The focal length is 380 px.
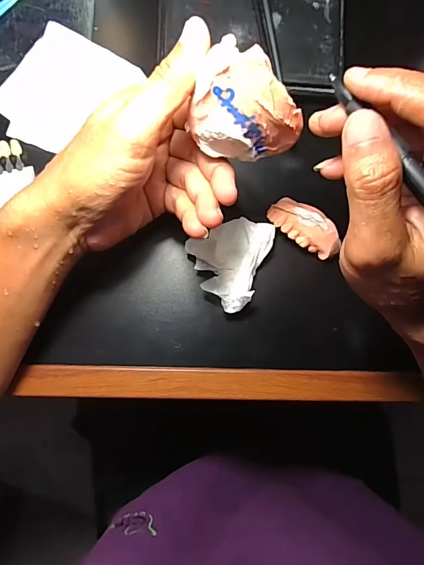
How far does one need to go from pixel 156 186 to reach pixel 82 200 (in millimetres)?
61

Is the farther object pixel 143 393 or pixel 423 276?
pixel 143 393

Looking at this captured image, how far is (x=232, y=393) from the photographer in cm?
30.5

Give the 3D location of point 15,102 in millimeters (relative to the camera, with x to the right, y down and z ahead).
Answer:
(-159, -146, 308)

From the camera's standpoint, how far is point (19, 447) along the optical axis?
1.00 metres

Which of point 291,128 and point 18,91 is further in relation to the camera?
point 18,91

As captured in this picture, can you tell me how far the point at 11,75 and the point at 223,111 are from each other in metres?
0.21

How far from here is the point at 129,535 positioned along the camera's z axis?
27.5cm

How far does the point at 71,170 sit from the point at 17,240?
0.05 m

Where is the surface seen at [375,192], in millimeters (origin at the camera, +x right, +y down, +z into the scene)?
(71, -39, 165)

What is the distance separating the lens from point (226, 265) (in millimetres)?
302

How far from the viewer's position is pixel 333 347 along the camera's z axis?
0.32m

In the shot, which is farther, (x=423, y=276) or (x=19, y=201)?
(x=19, y=201)

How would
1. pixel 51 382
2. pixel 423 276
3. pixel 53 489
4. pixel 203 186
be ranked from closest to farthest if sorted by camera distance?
pixel 423 276 < pixel 203 186 < pixel 51 382 < pixel 53 489

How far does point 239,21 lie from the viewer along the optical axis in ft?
1.01

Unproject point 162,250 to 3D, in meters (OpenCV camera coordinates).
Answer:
(-0.042, -0.027, 0.319)

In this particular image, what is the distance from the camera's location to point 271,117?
0.20 meters

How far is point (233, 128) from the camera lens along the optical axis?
204 mm

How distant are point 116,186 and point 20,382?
0.609 ft

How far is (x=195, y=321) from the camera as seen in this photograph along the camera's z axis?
12.32 inches

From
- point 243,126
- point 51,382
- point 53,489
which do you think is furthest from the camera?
point 53,489

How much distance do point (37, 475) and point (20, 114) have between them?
102.5cm

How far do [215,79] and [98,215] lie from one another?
9.4 cm
